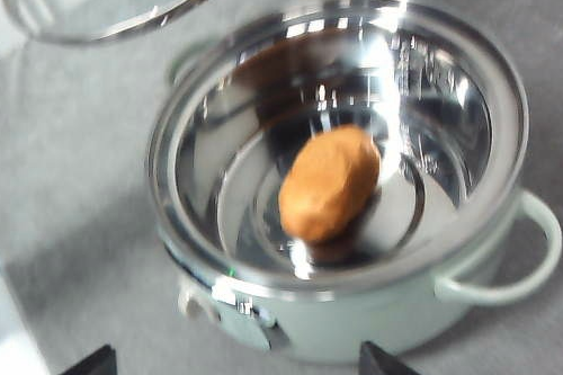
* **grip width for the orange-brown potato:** 59 mm
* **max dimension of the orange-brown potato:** 90 mm
